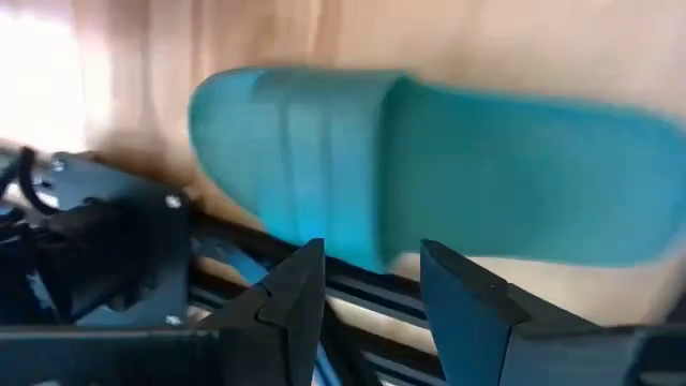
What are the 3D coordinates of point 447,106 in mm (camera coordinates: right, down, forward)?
(53, -46, 179)

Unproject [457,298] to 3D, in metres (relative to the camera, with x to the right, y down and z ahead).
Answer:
(0.025, 0.023, 0.078)

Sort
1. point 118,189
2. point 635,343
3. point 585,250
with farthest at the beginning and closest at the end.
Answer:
point 118,189, point 585,250, point 635,343

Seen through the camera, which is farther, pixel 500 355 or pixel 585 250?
pixel 585 250

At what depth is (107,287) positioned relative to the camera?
23.4 centimetres

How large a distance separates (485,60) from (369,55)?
6.5cm

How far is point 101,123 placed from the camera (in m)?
0.273

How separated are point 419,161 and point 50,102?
0.985 feet

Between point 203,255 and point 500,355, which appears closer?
point 500,355

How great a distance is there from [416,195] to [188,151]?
174 millimetres

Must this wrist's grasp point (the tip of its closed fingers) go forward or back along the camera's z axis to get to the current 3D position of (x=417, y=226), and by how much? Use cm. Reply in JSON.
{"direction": "forward", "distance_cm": 8.5}

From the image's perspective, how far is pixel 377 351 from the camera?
24.0cm

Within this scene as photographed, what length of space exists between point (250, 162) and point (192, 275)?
13.5cm

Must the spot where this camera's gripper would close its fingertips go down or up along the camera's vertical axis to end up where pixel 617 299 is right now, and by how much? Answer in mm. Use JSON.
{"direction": "down", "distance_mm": 39}

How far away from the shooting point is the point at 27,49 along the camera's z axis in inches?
10.57

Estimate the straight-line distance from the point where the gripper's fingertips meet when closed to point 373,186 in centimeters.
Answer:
6.7

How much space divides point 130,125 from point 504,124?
263 millimetres

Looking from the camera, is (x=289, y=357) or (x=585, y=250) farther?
(x=585, y=250)

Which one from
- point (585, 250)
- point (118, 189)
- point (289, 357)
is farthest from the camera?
point (118, 189)

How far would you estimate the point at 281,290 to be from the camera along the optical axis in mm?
70

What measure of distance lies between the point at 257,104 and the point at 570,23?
0.547 ft

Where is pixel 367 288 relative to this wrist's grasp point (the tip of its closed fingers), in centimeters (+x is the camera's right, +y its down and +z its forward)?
(0.4, 4.1, 11.5)

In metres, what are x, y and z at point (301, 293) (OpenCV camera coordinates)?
(-0.009, 0.019, 0.069)

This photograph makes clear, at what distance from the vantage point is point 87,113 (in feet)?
0.895

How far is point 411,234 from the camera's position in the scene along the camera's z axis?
0.196m

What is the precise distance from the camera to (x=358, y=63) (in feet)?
0.683

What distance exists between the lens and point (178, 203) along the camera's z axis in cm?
24.8
